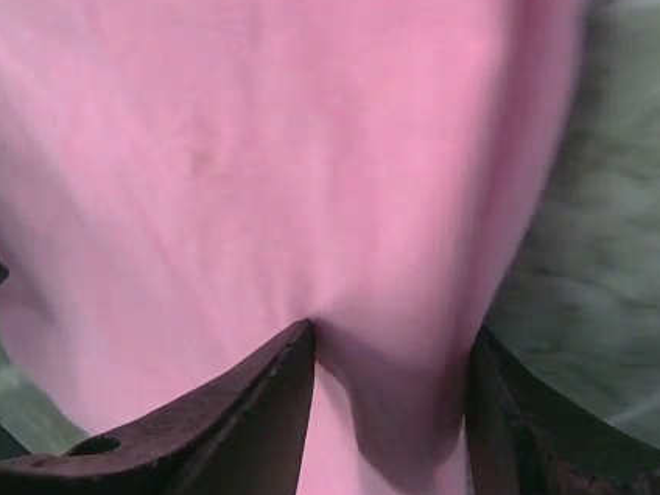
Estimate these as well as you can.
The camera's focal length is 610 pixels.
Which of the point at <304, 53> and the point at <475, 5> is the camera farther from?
point at <304, 53>
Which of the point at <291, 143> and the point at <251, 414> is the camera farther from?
point at <291, 143>
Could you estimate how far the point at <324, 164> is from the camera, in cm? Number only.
13.3
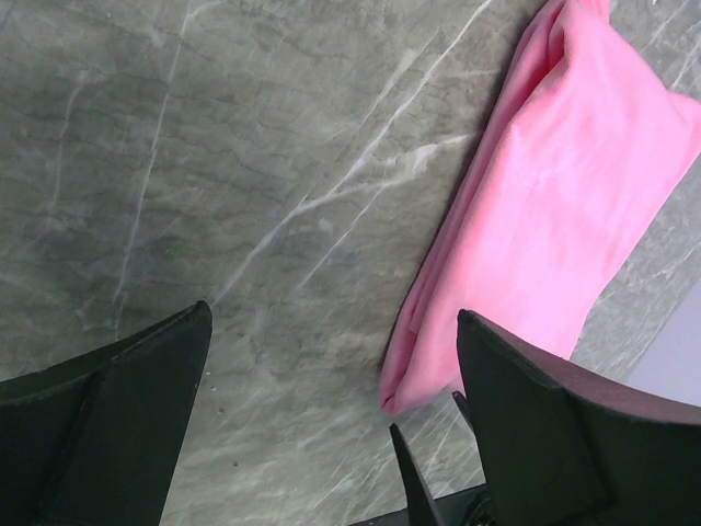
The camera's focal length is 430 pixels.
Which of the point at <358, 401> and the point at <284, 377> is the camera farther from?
point at <358, 401>
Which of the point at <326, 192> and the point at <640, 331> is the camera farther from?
point at <640, 331>
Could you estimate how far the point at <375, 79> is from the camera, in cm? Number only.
16.3
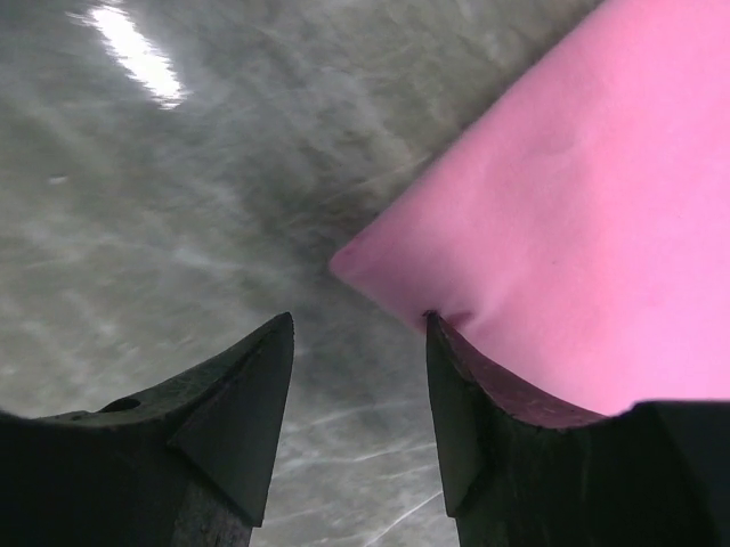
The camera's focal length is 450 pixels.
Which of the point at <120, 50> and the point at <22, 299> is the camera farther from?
point at <22, 299>
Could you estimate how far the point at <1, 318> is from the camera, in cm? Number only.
14.3
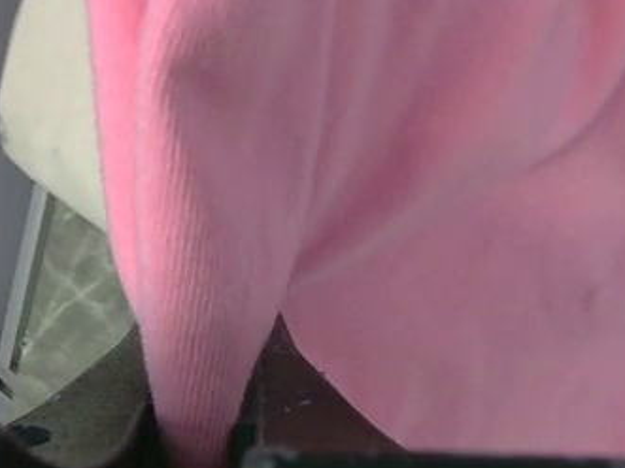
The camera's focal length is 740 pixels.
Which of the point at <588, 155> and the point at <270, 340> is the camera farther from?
point at <588, 155>
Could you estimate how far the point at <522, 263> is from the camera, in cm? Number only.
20.3
